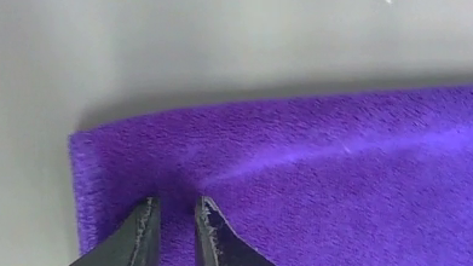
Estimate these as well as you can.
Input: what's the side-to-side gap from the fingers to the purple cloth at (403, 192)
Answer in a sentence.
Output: The left-right offset of the purple cloth with respect to the end effector is 3.3 inches to the right.
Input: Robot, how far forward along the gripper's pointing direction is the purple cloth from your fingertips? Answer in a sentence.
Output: Looking down the gripper's axis, the fingertips are behind the purple cloth by 0.7 inches.
